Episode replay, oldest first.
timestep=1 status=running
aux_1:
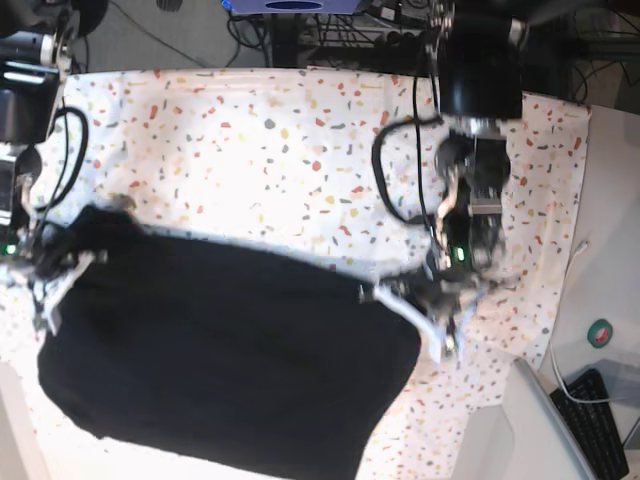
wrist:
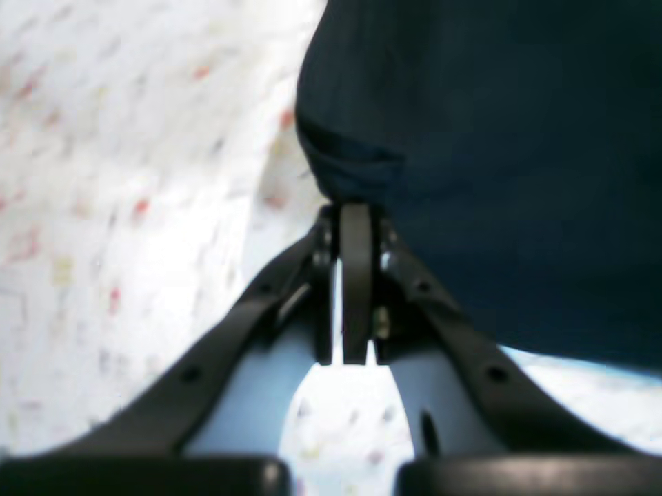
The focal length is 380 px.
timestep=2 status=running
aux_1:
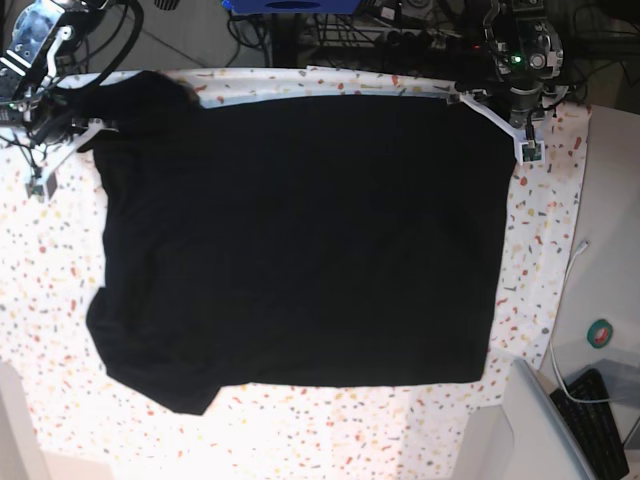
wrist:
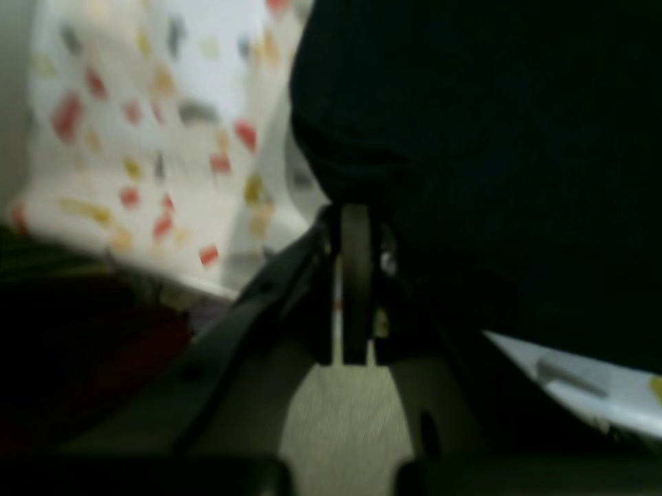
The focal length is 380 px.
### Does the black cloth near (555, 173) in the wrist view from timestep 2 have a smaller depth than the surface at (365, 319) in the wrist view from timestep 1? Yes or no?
No.

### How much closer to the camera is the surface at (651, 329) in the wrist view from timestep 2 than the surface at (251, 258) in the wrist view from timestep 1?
10.1 cm.

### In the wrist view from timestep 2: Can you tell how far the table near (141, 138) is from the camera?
18.0 cm.

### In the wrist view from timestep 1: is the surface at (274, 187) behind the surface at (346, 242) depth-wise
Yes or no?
Yes.

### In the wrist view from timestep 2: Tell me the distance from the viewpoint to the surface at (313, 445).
106.5 cm.

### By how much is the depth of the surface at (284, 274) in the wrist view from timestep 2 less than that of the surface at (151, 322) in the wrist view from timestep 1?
12.9 cm.

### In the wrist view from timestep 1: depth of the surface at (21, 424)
20.5 cm.

